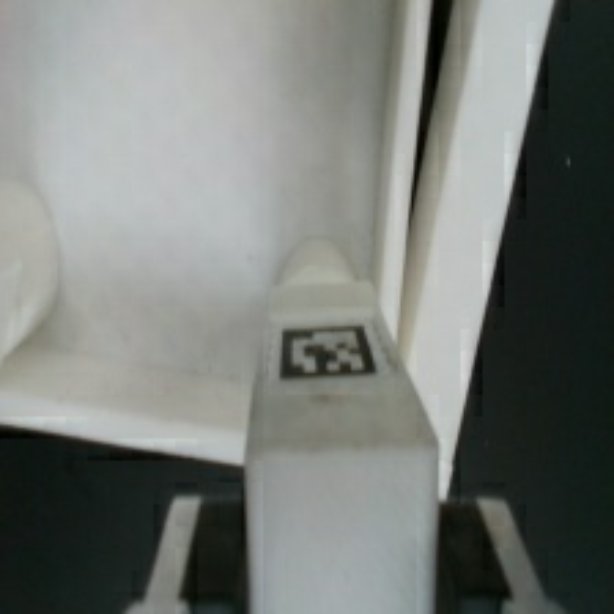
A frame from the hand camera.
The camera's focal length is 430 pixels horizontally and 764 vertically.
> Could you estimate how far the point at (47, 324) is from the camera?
6.6 inches.
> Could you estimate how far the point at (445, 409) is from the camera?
5.7 inches.
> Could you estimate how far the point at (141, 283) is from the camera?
6.5 inches.
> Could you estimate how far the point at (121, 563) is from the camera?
7.3 inches.
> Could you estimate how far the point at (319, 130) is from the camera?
6.2 inches.
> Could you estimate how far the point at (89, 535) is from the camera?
7.3 inches.
